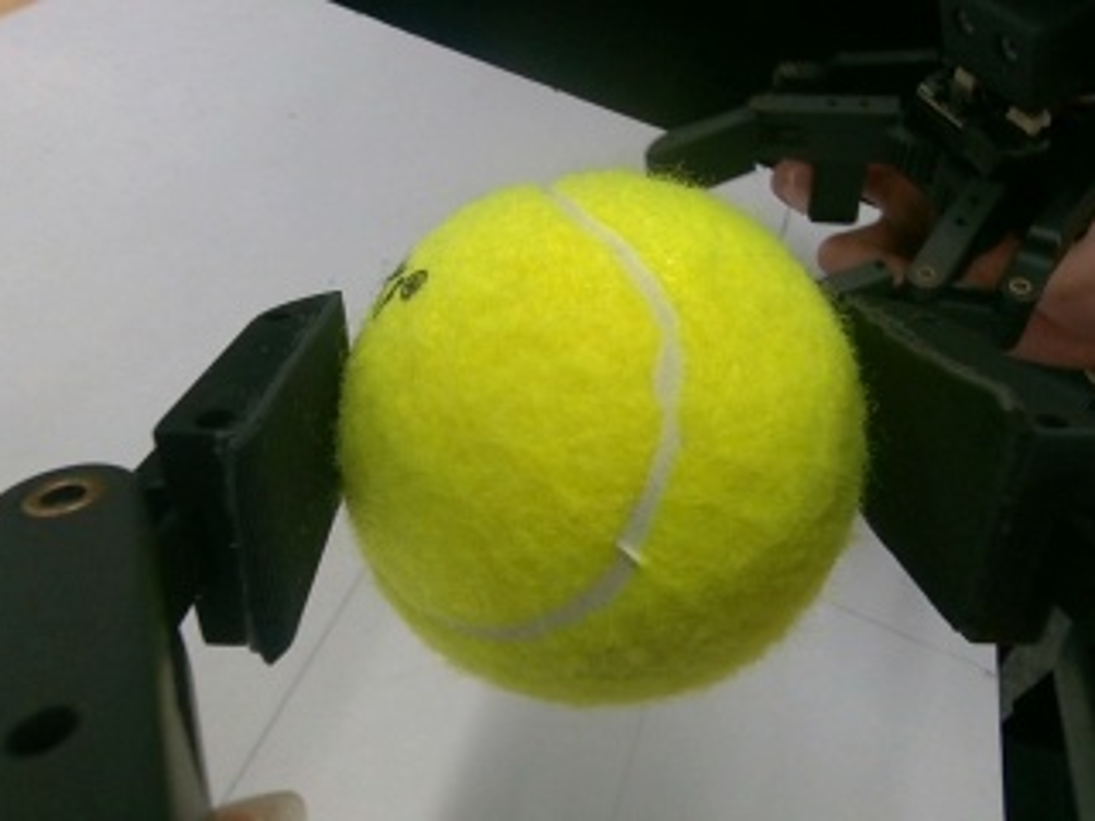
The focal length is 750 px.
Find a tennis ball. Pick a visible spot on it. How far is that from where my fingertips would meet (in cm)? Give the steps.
Where the fingertips would meet: at (576, 378), depth ≈ 10.8 cm
Tennis ball: at (600, 442), depth ≈ 7.5 cm
Forward = object depth - fingertip depth = 7.5 - 10.8 = -3.3 cm
Right of the fingertips ≈ 0.1 cm
Down from the fingertips ≈ 0.8 cm
Straight-line distance = sqrt(forward^2 + right^2 + down^2) = sqrt((-3.3)^2 + 0.1^2 + 0.8^2) = 3.4 cm
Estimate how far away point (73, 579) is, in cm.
6.1
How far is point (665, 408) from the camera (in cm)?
7.5
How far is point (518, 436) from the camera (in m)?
0.077
